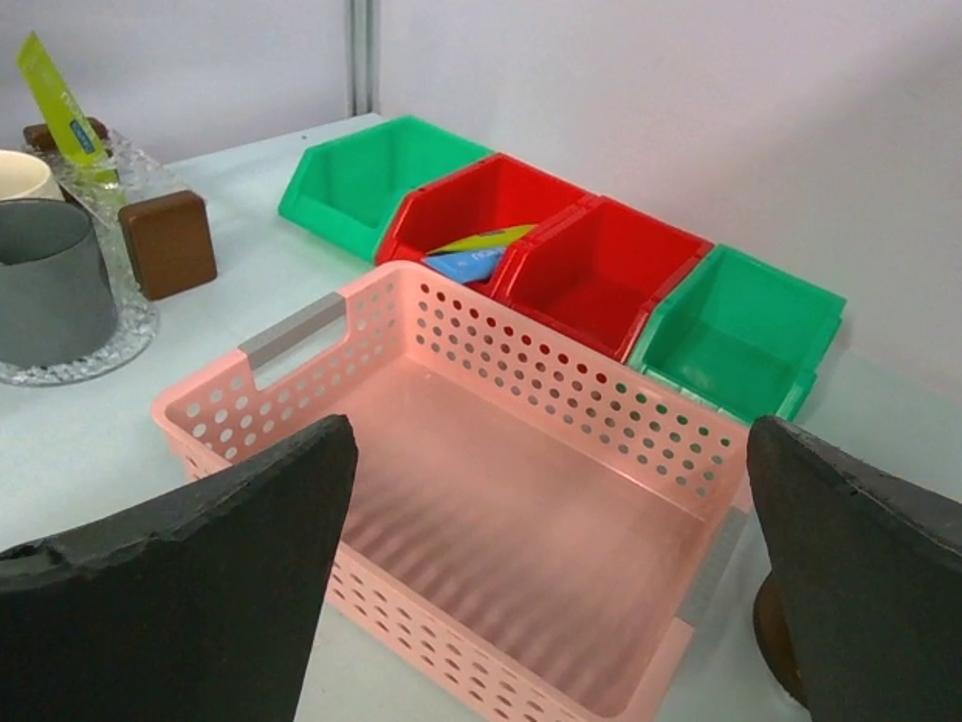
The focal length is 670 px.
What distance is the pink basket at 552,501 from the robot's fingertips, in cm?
30 cm

